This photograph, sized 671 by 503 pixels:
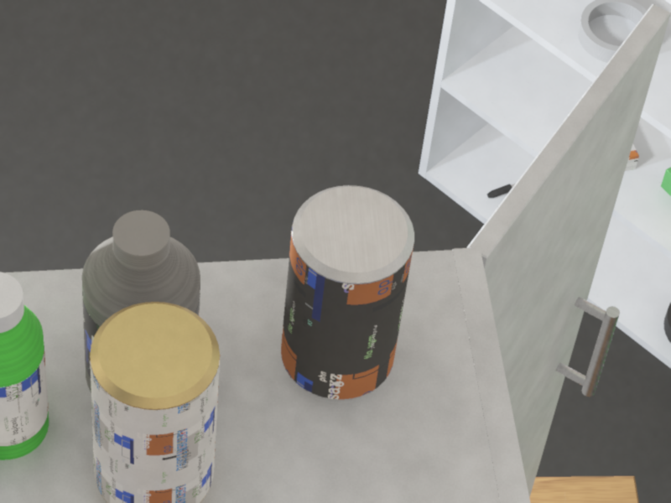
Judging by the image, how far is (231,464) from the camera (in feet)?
3.850

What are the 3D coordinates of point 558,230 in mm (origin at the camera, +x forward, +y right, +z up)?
(1430, 152, 15)

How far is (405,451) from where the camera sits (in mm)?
1187

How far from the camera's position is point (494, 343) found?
1.236m

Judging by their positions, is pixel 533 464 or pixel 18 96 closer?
pixel 533 464

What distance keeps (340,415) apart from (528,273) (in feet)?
0.858

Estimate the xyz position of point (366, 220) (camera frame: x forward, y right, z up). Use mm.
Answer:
(1129, 16, 16)

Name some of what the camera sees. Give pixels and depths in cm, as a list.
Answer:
- can (345, 291): 111.4 cm

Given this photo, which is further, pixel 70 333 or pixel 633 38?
pixel 633 38

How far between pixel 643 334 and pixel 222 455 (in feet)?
5.832

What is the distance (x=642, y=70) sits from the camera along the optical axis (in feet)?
4.659

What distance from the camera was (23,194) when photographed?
2.968 meters

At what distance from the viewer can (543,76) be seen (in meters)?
2.889

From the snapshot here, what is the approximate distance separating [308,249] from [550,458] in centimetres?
170.4

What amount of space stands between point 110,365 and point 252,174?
6.450 ft

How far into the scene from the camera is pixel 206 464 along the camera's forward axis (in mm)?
1128

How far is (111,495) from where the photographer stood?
113.7cm

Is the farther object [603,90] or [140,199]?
[140,199]
